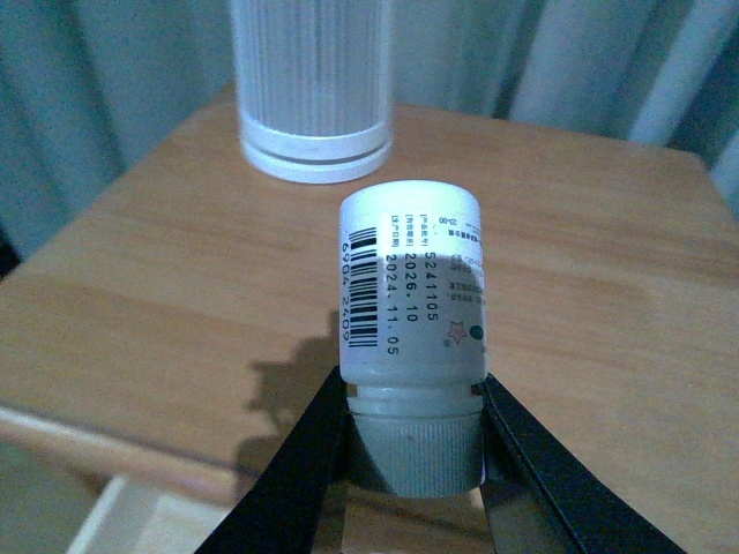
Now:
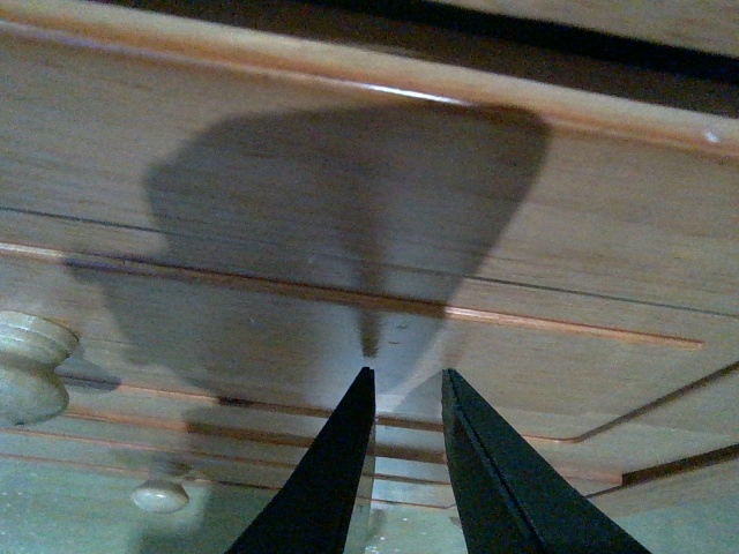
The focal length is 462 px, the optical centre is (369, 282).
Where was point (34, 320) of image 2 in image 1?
out of view
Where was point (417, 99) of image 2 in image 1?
out of view
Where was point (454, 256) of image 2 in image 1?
out of view
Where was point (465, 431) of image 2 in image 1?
on the gripper
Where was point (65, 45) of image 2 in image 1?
out of view
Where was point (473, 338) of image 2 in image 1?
out of view
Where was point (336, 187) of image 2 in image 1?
out of view
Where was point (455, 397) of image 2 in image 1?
on the gripper
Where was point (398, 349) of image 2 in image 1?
out of view
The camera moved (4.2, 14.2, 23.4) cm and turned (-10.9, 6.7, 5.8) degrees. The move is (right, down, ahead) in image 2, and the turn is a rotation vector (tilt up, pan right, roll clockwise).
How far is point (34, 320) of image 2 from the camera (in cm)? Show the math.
Match in image 1: out of view, so can't triangulate
Depth: about 8.9 cm
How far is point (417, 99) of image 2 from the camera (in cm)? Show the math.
Match in image 1: out of view, so can't triangulate
Depth: about 4.7 cm
